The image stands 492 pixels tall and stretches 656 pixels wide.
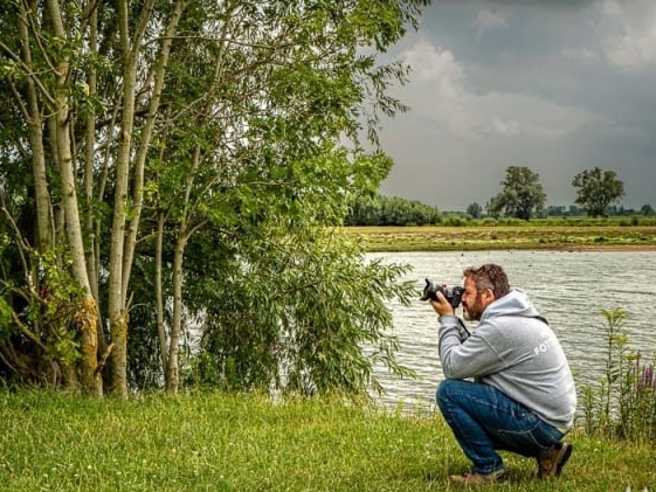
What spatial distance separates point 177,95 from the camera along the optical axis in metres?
11.7

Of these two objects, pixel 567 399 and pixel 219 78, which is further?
pixel 219 78

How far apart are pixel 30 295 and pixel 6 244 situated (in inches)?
26.8

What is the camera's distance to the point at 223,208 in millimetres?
10699

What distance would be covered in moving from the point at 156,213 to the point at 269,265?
105 inches

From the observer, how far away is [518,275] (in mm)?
46899

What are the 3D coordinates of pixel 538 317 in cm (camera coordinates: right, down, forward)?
(148, 50, 568)

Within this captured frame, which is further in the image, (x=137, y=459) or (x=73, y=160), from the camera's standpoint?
(x=73, y=160)

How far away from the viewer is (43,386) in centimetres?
1022

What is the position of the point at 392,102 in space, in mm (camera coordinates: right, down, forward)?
(995, -2234, 12438)

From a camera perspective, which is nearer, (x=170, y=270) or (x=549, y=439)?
(x=549, y=439)

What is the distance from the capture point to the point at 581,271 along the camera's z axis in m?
52.0

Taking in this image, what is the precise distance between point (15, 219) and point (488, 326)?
8080mm

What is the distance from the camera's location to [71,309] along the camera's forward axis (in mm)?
9094

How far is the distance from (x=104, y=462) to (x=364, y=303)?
284 inches

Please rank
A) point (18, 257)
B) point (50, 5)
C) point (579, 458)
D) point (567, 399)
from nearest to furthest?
1. point (567, 399)
2. point (579, 458)
3. point (50, 5)
4. point (18, 257)

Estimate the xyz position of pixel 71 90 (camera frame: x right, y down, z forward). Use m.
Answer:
(-2.67, -1.62, 8.21)

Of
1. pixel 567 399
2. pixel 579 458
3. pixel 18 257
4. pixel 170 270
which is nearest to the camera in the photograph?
pixel 567 399

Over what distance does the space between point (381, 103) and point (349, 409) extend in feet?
17.5

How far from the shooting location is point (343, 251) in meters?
13.3

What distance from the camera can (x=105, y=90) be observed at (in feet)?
37.9

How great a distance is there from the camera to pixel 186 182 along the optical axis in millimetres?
10868

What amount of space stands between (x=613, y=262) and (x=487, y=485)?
6003 cm
